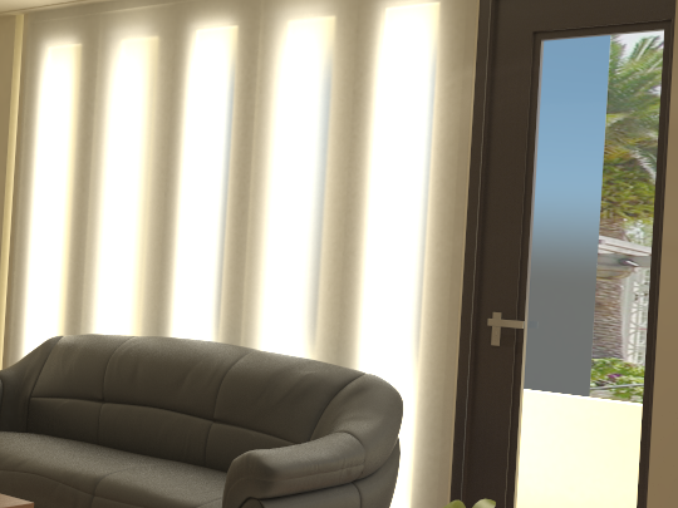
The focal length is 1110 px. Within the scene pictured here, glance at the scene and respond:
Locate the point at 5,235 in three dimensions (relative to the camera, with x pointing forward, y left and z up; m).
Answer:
(6.21, 1.86, 0.10)

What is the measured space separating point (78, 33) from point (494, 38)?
2.48 meters

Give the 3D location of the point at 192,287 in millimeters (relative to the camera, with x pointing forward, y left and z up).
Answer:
(5280, 694, -161)

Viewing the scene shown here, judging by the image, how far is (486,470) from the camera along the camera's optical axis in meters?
4.34

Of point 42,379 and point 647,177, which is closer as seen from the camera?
point 647,177

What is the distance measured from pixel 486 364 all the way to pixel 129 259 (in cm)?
205

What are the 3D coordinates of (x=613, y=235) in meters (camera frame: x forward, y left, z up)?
(4.12, -1.01, 0.07)

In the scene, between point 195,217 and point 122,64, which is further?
point 122,64

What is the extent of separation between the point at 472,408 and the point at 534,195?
87 cm

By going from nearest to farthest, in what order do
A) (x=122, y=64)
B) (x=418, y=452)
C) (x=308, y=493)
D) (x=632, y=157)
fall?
(x=308, y=493) < (x=632, y=157) < (x=418, y=452) < (x=122, y=64)

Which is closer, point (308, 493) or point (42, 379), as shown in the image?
point (308, 493)

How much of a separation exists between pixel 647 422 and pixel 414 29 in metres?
1.83

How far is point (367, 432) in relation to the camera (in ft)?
13.5

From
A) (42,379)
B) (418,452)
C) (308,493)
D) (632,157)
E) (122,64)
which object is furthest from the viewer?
(122,64)

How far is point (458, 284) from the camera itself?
441cm

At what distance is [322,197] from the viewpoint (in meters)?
4.85

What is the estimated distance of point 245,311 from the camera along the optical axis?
507cm

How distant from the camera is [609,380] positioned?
13.4ft

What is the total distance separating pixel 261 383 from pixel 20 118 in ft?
8.36

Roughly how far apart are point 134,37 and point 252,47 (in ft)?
2.64

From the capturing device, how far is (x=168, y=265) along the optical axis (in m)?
5.38

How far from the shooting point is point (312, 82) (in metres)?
4.91

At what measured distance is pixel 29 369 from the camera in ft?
17.6
